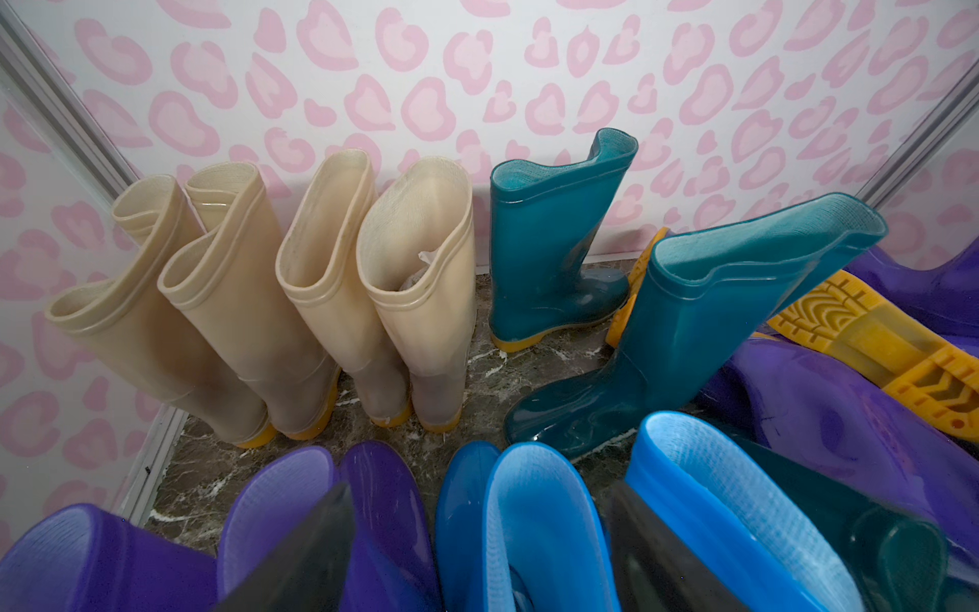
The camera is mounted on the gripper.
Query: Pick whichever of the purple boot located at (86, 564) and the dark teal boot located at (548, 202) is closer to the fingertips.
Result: the purple boot
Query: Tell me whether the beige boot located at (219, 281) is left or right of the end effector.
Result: left
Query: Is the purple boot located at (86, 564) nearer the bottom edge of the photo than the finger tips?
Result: yes
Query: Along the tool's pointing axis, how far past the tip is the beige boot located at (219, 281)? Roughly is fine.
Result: roughly 6 inches
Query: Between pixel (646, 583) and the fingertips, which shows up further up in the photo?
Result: the fingertips
